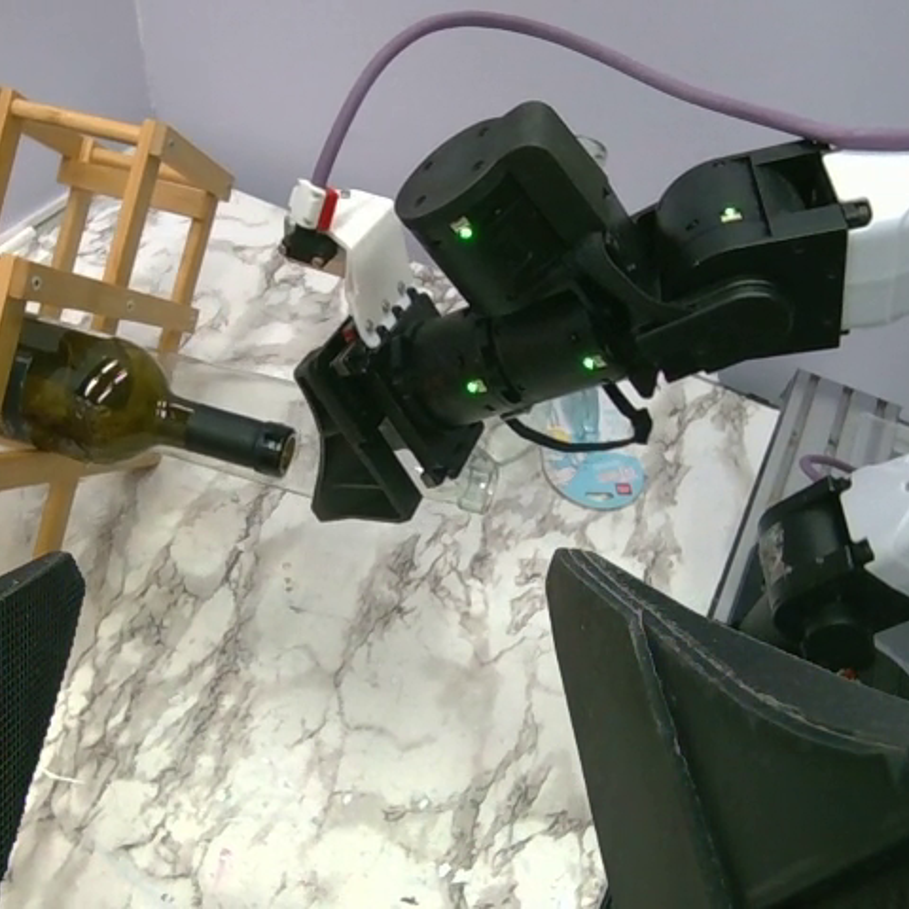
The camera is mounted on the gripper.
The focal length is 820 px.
> left or right: which way must the wine bottle at (91, 408) shift to be centred horizontally in the frame?
right
> Is the wine rack at (158, 171) located up or down from the wine bottle at (91, 408), as seen in the picture?
up
> Does a leftward translation of the gripper move it toward the wine rack at (158, 171)? Yes or no?
yes
> Would 0.17 metres of travel straight ahead put the fingertips short of the wine bottle at (91, 408)? Yes or no?
yes
